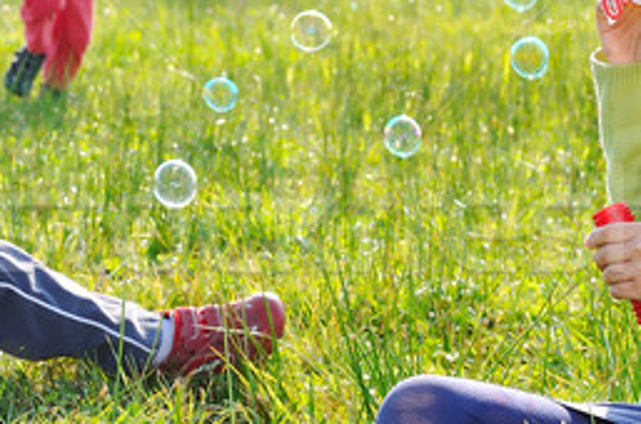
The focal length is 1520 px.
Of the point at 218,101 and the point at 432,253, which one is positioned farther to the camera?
the point at 218,101

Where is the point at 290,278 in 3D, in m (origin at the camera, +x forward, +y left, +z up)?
(3.57, 0.07, -0.15)

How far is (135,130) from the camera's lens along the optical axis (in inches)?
204

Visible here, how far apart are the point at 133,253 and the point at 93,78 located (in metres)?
2.94

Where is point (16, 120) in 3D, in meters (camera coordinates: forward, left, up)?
(5.71, 1.14, 0.34)

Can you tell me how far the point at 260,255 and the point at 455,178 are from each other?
81cm

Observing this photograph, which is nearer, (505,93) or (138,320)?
(138,320)

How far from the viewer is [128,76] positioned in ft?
22.4

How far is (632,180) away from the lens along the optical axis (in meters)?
2.67

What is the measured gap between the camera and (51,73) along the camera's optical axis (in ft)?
21.9

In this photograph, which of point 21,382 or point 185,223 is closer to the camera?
point 21,382

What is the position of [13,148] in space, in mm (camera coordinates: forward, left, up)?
(5072, 1019, 211)

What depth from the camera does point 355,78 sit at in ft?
20.3

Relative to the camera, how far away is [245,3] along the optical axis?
421 inches

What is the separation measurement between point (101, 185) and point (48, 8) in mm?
2608

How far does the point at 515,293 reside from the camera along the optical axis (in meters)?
3.57

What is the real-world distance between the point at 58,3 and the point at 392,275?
3.80 meters

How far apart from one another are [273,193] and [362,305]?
1335 millimetres

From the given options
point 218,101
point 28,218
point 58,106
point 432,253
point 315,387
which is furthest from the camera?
point 58,106

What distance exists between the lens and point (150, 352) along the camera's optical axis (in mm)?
3120

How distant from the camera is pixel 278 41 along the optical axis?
7.88 meters

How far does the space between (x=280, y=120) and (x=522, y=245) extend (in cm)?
184

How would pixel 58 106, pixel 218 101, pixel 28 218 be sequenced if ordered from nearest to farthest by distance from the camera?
pixel 28 218
pixel 218 101
pixel 58 106
